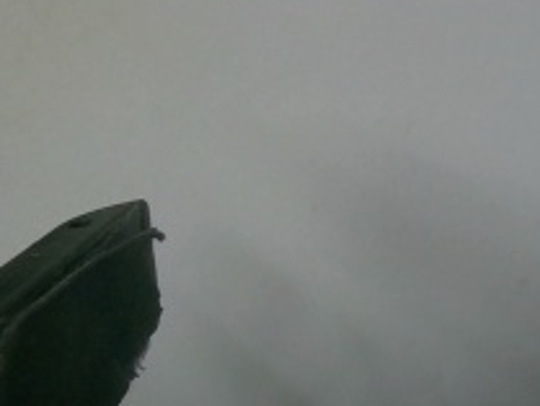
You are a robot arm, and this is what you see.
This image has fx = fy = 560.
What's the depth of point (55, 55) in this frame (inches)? It's roughly 8.3 inches from the lens.
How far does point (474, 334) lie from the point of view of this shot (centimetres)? It's 12.3 centimetres away.
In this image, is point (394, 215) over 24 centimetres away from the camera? no
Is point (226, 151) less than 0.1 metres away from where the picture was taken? no
